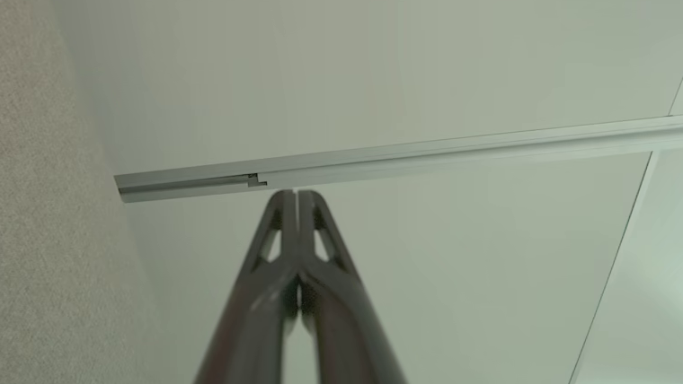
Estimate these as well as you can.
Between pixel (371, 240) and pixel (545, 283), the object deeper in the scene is pixel (545, 283).
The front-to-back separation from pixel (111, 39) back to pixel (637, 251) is 451 millimeters.
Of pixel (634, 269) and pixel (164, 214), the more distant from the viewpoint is pixel (634, 269).
